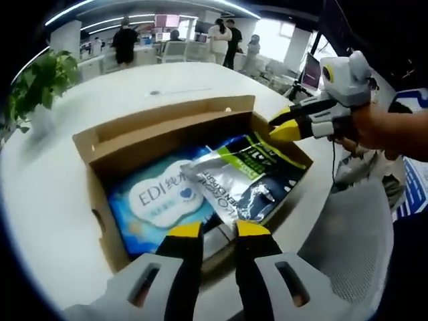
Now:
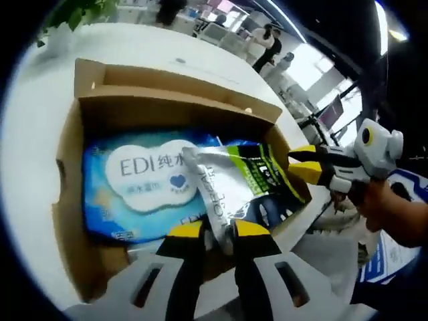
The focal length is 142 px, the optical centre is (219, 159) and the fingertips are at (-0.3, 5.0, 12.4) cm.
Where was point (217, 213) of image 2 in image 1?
[223, 205]
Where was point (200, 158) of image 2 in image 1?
[198, 168]
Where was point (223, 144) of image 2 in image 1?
[213, 149]
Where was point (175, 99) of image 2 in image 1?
[162, 132]
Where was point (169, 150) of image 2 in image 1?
[172, 172]
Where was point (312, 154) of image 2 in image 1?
[287, 115]
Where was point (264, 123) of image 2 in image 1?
[244, 115]
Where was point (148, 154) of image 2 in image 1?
[157, 182]
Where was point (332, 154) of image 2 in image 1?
[306, 106]
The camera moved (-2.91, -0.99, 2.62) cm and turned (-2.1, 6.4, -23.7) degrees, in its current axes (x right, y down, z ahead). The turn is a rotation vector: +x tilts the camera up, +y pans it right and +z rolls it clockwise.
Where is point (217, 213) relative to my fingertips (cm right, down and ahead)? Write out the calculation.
In image 1: (223, 205)
Lens distortion: small
With the camera's turn undone = (223, 205) rotated by (2.1, -6.4, 23.7) degrees = (190, 194)
Parallax in x = 190 − 217 = -27 px
Pixels from centre = 190 − 219 = -29 px
Depth = (focal length × move right − pixels from centre × move ahead) ÷ parallax = (142 × (-2.91) − (-29) × 2.62) ÷ (-27) = (-413.22 − (-75.98)) ÷ (-27) = -337.24 ÷ (-27) = 12.5 cm
Right of the camera ≈ -0.2 cm
Down from the camera ≈ 5.0 cm
Offset = (right, down, depth) − fingertips = (-0.2, 5.0, 12.5) − (-0.3, 5.0, 12.4) = (0.1, 0.0, 0.1) cm
Would the fingertips close on that exact spot? yes
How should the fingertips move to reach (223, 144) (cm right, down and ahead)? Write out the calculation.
In image 1: (213, 149)
Lens distortion: small
With the camera's turn undone = (213, 149) rotated by (2.1, -6.4, 23.7) degrees = (203, 139)
Parallax in x = 203 − 223 = -20 px
Pixels from centre = 203 − 219 = -16 px
Depth = (focal length × move right − pixels from centre × move ahead) ÷ parallax = (142 × (-2.91) − (-16) × 2.62) ÷ (-20) = (-413.22 − (-41.92)) ÷ (-20) = -371.3 ÷ (-20) = 18.6 cm
Right of the camera = (x − centre x) × depth ÷ focal length = (223 − 219) × 18.6 ÷ 142 = 0.5 cm
Down from the camera = (y − centre y) × depth ÷ focal length = (144 − 159) × 18.6 ÷ 142 = -2.0 cm
Offset = (right, down, depth) − fingertips = (0.5, -2.0, 18.6) − (-0.3, 5.0, 12.4) = (0.8, -7.0, 6.2) cm
Would the fingertips close on that exact spot? no
